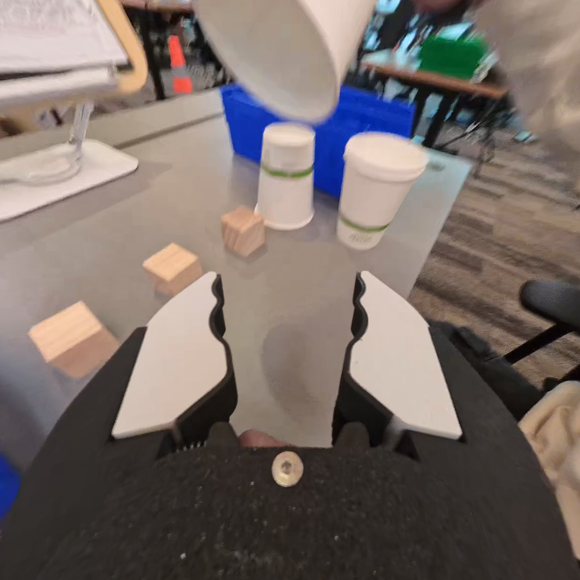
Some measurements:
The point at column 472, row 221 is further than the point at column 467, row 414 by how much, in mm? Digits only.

1707

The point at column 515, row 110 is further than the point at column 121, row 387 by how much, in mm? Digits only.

215

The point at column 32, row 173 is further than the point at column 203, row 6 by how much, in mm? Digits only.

275

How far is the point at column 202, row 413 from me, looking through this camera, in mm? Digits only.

65

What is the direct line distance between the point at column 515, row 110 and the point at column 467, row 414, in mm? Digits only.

380

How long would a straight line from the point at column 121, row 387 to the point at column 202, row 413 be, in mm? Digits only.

24

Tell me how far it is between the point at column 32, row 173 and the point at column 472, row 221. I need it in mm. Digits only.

2177

